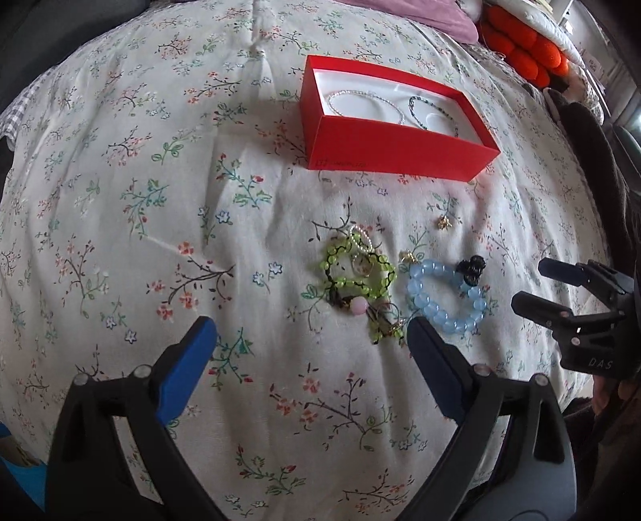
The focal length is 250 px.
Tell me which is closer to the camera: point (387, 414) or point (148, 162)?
point (387, 414)

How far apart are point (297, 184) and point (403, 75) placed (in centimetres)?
16.0

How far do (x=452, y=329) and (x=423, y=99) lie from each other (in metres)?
0.216

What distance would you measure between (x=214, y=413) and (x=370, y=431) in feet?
0.322

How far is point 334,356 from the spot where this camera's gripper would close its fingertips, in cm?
3.5

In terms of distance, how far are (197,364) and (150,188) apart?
13.9cm

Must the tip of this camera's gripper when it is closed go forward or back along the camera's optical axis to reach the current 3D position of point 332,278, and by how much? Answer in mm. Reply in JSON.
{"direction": "forward", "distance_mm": 30}

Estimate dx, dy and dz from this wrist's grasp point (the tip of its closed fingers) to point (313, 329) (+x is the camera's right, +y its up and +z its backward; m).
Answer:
(0.003, -0.013, -0.015)

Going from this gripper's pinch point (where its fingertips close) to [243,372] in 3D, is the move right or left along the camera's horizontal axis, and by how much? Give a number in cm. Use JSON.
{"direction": "left", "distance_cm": 3.9}

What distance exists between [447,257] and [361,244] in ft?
0.257

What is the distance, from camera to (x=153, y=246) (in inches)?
5.61

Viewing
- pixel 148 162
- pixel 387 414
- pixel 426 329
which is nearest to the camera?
pixel 426 329

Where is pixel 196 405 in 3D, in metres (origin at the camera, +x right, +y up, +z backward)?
(-0.068, -0.092, -0.116)

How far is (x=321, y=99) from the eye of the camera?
0.141 m

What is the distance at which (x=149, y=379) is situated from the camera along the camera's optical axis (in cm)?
6.1

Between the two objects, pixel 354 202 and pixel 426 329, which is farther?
pixel 354 202

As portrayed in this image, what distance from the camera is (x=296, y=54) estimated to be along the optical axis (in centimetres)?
23.4

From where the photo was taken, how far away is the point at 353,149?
169 mm

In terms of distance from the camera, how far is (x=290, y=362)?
0.135 metres

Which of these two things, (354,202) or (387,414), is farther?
(354,202)

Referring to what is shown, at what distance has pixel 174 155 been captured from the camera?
166 mm

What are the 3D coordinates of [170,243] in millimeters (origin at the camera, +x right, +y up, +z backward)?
(-93, 5, -145)

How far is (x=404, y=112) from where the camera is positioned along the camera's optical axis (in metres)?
0.184

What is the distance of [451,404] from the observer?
6.1cm

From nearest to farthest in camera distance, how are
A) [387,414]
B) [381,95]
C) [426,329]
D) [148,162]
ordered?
[426,329] → [387,414] → [148,162] → [381,95]

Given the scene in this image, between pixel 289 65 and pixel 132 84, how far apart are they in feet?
0.662

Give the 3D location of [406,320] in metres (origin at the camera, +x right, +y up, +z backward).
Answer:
(0.067, -0.048, -0.159)
